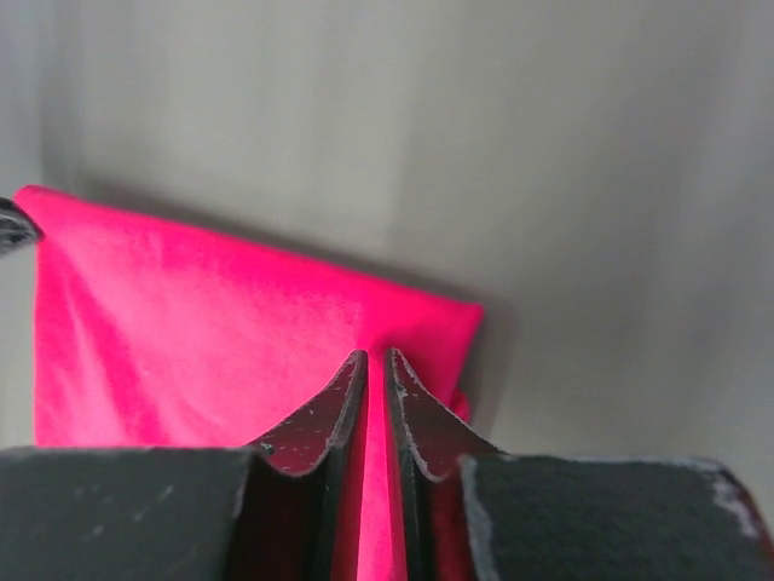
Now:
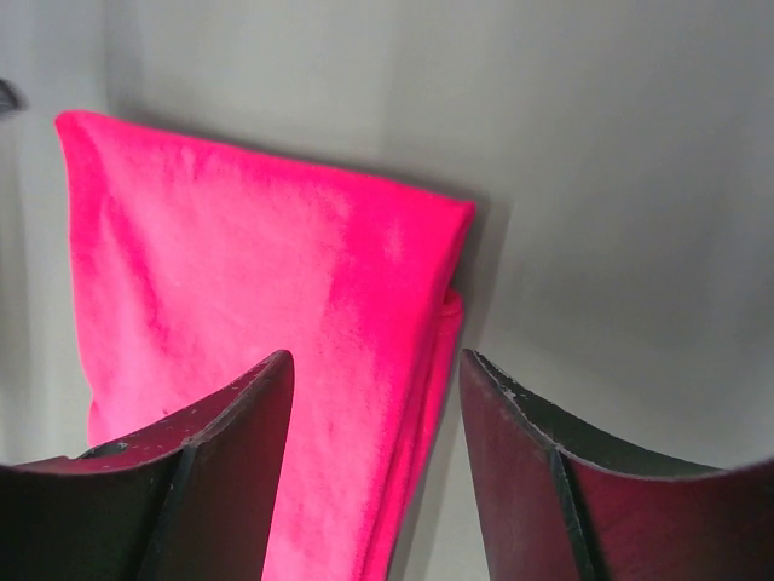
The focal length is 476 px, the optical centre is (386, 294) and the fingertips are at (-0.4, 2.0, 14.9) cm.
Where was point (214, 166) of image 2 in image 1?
[186, 253]
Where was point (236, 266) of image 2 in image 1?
[211, 363]
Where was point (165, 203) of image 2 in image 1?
[131, 291]
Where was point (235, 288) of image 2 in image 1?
[210, 385]
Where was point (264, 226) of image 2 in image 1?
[243, 323]
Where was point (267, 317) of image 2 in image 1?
[251, 417]
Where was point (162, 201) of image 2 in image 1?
[128, 288]
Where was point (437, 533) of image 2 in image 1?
out of view
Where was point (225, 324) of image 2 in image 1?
[199, 422]
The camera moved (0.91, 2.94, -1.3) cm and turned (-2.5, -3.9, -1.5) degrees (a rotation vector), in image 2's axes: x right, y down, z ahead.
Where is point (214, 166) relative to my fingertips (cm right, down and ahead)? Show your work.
Same point in image 1: (186, 253)
Lens distortion: small
Corrected for the turn = (186, 253) rotated by (2.5, 3.9, 1.5) degrees = (224, 229)
Parallax in y = 229 - 166 = 63 px
Pixels from centre = 229 - 294 = -65 px
Depth = (focal length * move down - pixels from centre * move ahead) / parallax = (476 * 2.94 - (-65) * (-1.3)) / 63 = (1399.44 - 84.5) / 63 = 1314.94 / 63 = 20.9 cm
Right of the camera = (x - centre x) * depth / focal length = (214 - 386) * 20.9 / 476 = -7.6 cm
Down from the camera = (y - centre y) * depth / focal length = (166 - 294) * 20.9 / 476 = -5.6 cm
From the fingertips = (right, down, depth) - fingertips = (-7.6, -5.6, 20.9) - (-0.4, 2.0, 14.9) = (-7.2, -7.6, 6.0) cm
Would closing now pinch that exact spot? no
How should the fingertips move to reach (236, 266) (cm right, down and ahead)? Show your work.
Same point in image 1: (211, 363)
Lens distortion: small
Corrected for the turn = (211, 363) rotated by (2.5, 3.9, 1.5) degrees = (246, 337)
Parallax in y = 337 - 266 = 71 px
Pixels from centre = 337 - 294 = 43 px
Depth = (focal length * move down - pixels from centre * move ahead) / parallax = (476 * 2.94 - 43 * (-1.3)) / 71 = (1399.44 - (-55.9)) / 71 = 1455.34 / 71 = 20.5 cm
Right of the camera = (x - centre x) * depth / focal length = (236 - 386) * 20.5 / 476 = -6.5 cm
Down from the camera = (y - centre y) * depth / focal length = (266 - 294) * 20.5 / 476 = -1.2 cm
From the fingertips = (right, down, depth) - fingertips = (-6.5, -1.2, 20.5) - (-0.4, 2.0, 14.9) = (-6.1, -3.2, 5.6) cm
Would closing now pinch that exact spot? no
